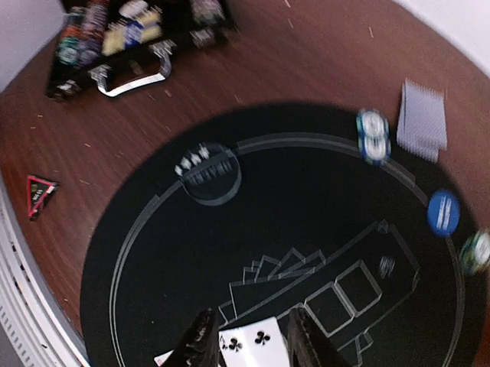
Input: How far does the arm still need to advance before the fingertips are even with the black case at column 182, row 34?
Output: 10.9in
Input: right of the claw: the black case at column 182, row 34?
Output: No
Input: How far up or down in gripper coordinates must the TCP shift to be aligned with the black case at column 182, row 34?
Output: Up 5.7in
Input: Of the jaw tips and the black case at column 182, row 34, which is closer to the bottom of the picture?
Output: The jaw tips
